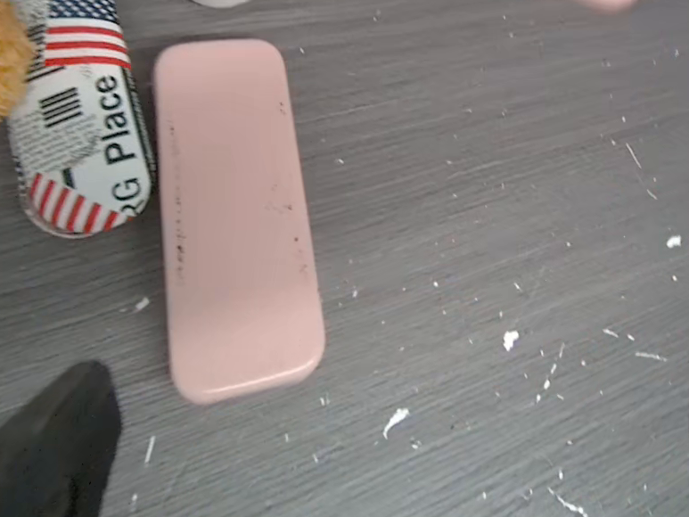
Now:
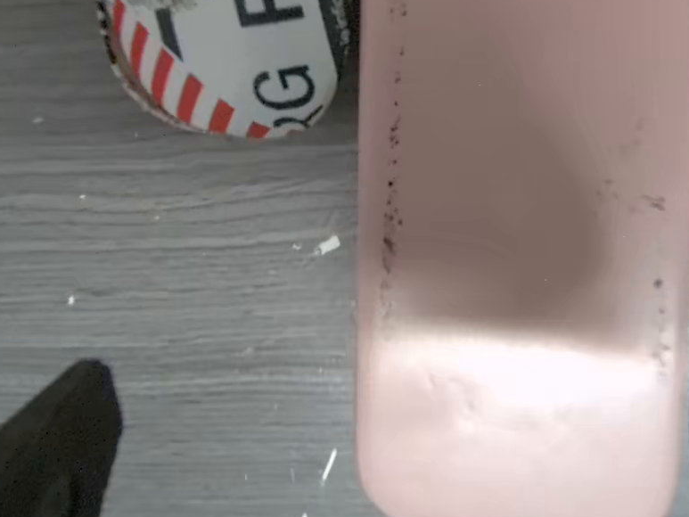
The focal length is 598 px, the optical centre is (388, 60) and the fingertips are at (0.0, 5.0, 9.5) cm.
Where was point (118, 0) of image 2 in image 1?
[38, 174]
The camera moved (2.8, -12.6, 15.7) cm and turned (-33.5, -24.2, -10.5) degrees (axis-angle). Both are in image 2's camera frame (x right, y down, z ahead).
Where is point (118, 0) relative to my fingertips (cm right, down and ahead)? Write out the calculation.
In image 1: (38, 174)
Lens distortion: small, but non-square pixels can throw off triangulation
Depth ≈ 11.3 cm
Right of the camera = (x - centre x) · depth / focal length = (118 - 388) · 11.3 / 598 = -5.1 cm
Down from the camera = (y - centre y) · depth / focal length = (0 - 60) · 11.3 / 598 = -1.1 cm
From the fingertips = (right, down, depth) - fingertips = (-5.1, -1.1, 11.3) - (0.0, 5.0, 9.5) = (-5.1, -6.1, 1.8) cm
Between the fingers? no
